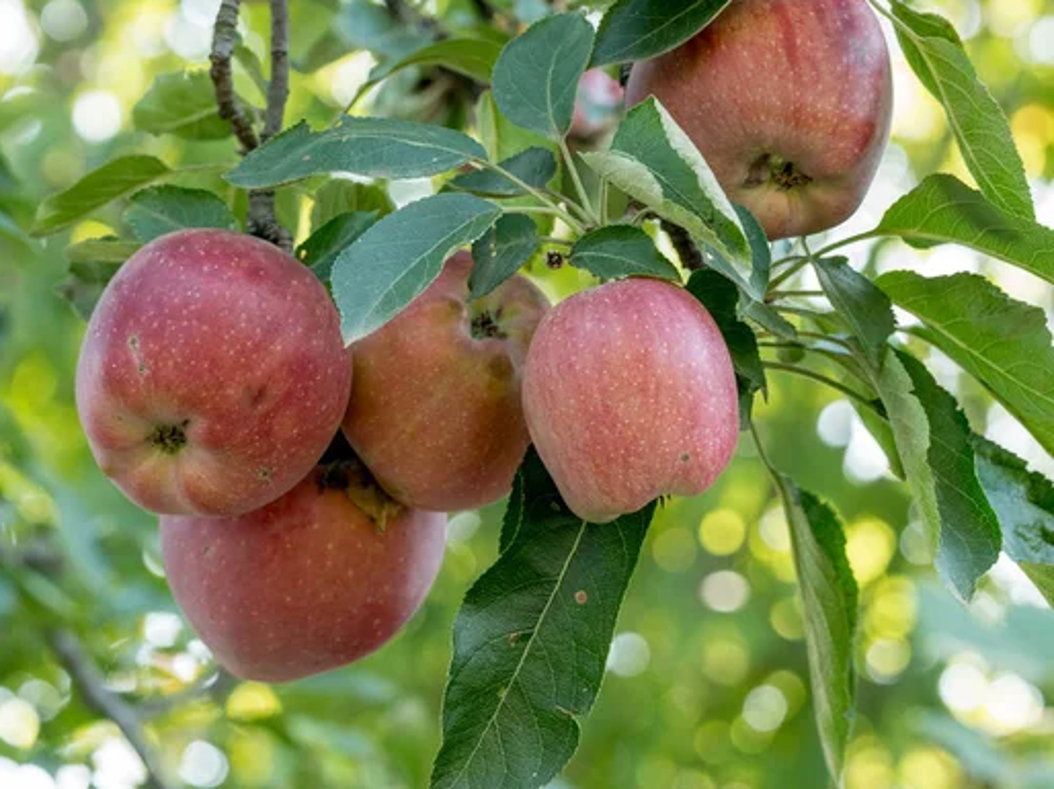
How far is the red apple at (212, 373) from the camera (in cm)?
111.9
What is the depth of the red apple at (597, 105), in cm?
141.7
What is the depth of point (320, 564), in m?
1.17
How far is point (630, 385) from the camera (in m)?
1.07
